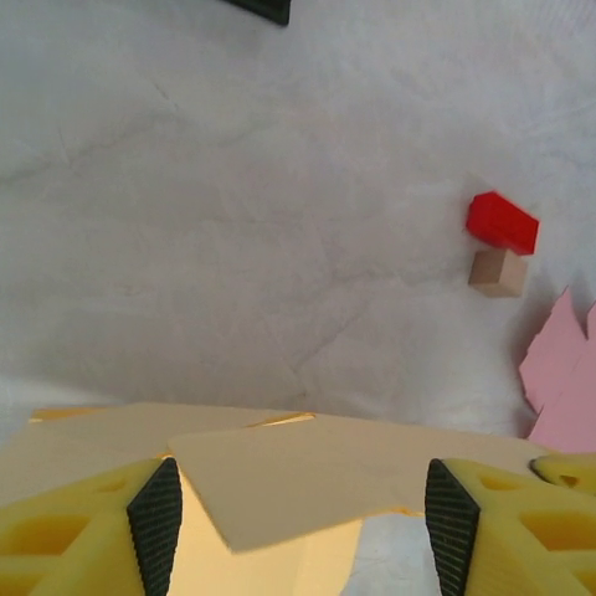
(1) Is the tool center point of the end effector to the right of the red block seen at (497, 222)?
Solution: nope
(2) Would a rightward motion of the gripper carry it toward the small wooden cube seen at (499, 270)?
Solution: yep
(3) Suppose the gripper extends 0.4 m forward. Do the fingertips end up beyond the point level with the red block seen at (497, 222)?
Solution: yep
